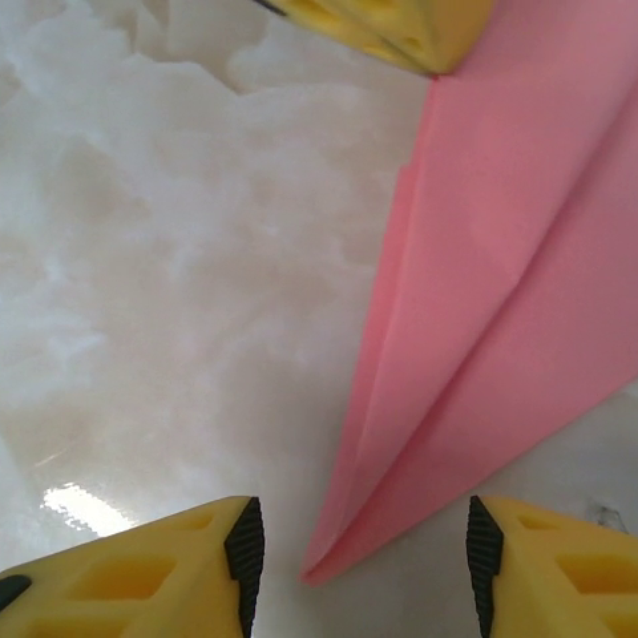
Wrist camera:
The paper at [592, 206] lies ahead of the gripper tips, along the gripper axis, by 2.2 inches.
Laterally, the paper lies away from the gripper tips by 2.1 inches right.
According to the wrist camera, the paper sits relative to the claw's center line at 1.7 inches up.
